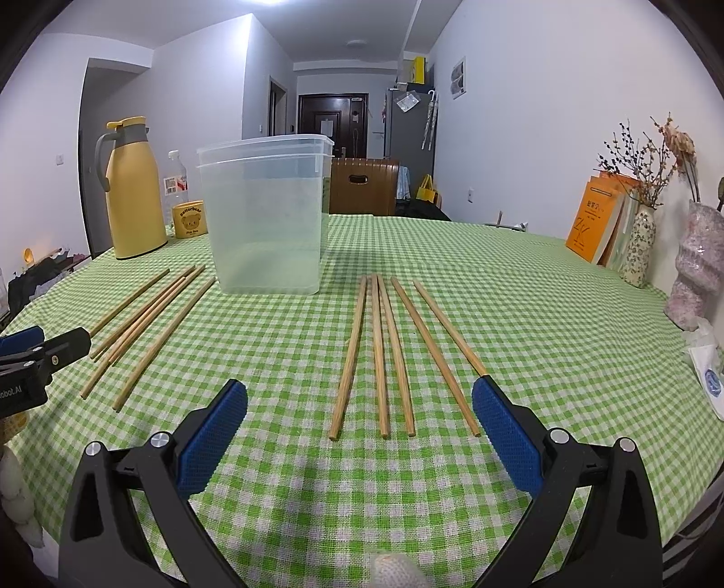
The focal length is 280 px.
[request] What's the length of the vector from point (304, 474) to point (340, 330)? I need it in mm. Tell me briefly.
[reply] Roughly 153 mm.
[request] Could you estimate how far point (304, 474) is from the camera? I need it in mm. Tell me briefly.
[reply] That's 137 mm.
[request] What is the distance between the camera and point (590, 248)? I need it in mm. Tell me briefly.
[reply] Somewhere near 546 mm.
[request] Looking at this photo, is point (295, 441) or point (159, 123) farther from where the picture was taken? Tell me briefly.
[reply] Point (159, 123) is the more distant one.
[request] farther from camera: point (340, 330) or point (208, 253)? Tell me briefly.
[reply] Point (208, 253), I'd say.
